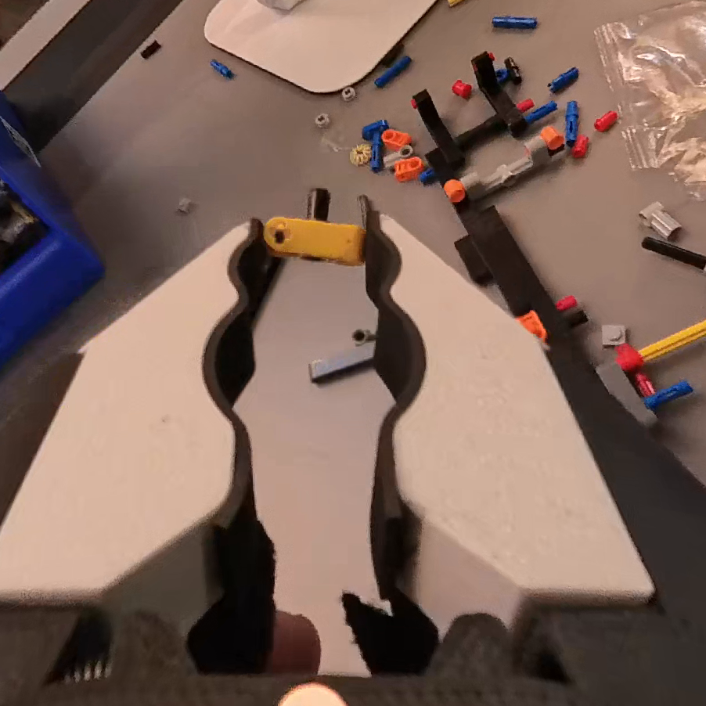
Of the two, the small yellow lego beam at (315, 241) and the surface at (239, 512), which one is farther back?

The small yellow lego beam at (315, 241).

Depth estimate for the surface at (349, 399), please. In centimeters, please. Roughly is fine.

28 centimeters.

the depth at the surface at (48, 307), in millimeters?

356 millimeters.

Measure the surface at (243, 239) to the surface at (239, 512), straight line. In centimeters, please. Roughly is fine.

6 centimeters.

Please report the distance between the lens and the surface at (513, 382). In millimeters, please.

91 millimeters.

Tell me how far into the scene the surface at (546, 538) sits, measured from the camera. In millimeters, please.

71 millimeters.

